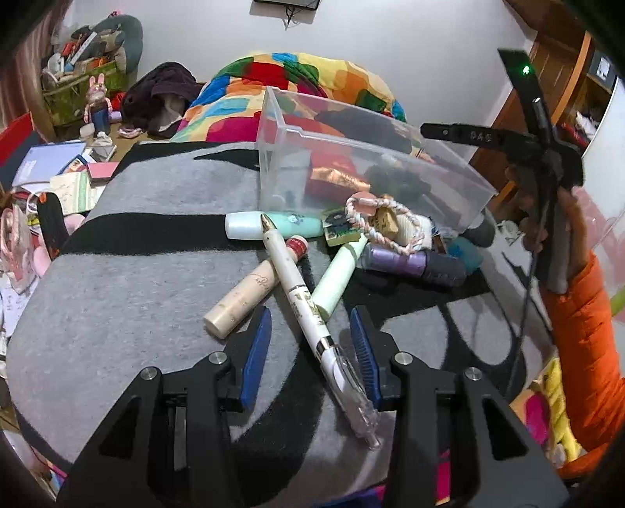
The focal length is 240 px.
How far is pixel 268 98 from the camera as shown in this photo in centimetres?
19.6

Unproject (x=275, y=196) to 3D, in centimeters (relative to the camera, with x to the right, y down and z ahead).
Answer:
(-2.8, -4.1, 17.3)

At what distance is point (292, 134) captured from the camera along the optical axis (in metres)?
0.135

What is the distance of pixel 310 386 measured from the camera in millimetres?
107

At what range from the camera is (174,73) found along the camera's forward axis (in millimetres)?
594

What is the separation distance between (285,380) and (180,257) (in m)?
0.097

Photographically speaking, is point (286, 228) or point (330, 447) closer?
point (330, 447)

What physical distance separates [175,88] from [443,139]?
850 mm

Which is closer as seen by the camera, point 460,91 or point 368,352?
point 368,352

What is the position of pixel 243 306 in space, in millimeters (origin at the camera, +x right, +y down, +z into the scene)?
(-35, 28, 116)

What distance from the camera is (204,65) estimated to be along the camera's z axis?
1141mm

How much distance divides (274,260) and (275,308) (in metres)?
0.028

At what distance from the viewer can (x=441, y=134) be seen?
0.200 m

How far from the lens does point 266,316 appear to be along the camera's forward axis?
4.19 inches

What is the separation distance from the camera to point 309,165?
0.156m

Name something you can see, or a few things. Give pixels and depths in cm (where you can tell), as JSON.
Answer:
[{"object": "mint tube", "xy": [274, 226], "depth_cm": 15.3}, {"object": "white pen", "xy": [303, 303], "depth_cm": 11.8}, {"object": "clear plastic box", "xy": [274, 129]}, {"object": "purple bottle", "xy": [414, 264], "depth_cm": 16.4}, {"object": "beige tube", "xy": [244, 299], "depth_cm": 11.8}, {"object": "pale green tube", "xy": [338, 279], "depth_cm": 14.0}]

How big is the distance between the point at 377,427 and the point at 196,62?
1.891 m

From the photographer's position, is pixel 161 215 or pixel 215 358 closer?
pixel 215 358
